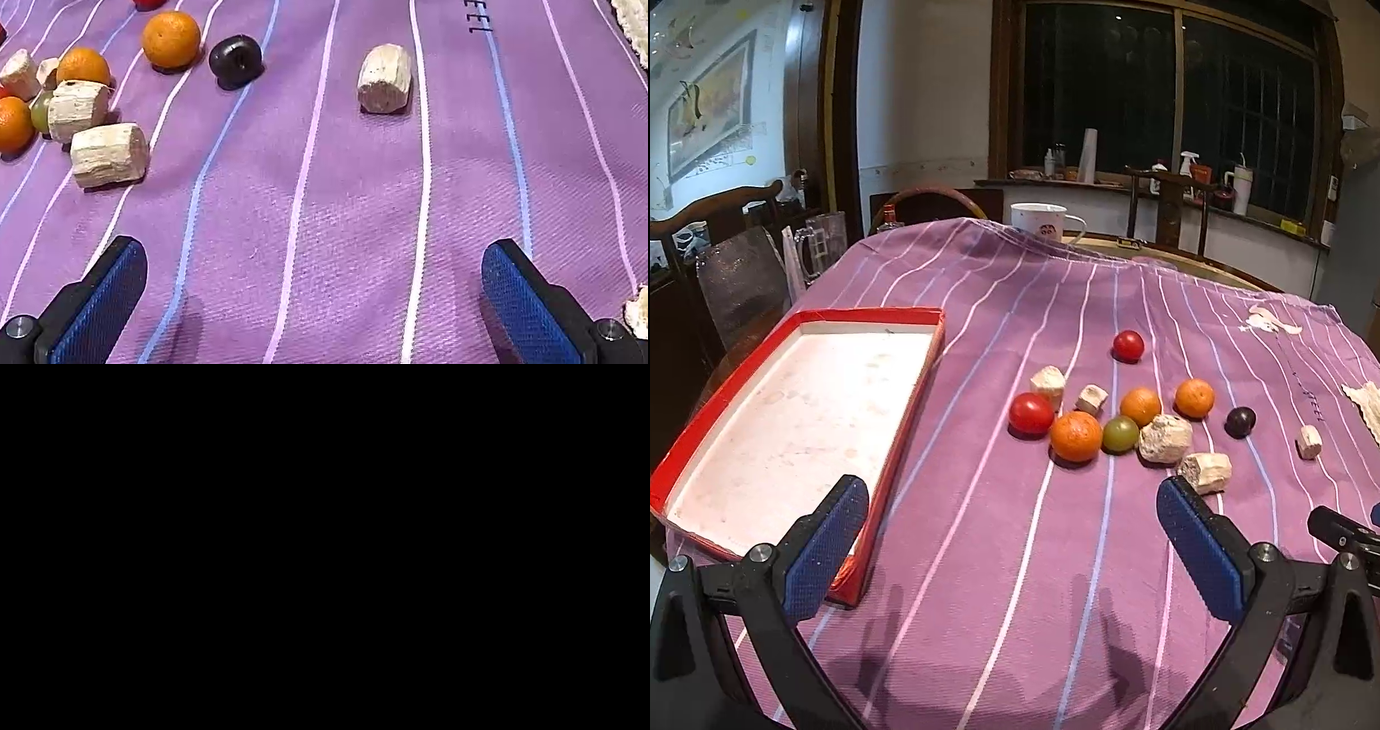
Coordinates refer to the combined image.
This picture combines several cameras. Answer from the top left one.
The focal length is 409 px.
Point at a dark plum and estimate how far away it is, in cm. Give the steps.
Position in the image: (235, 62)
Opposite edges: (212, 73), (261, 49)
Size in the image = sqrt((261 - 212)^2 + (73 - 49)^2) = 55 px
Actual size: about 2.9 cm
Depth = focal length * actual size / size in the image = 409 * 2.9 / 55 = 21.6 cm
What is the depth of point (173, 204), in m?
0.170
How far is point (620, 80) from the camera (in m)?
0.176
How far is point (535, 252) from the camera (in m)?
0.130
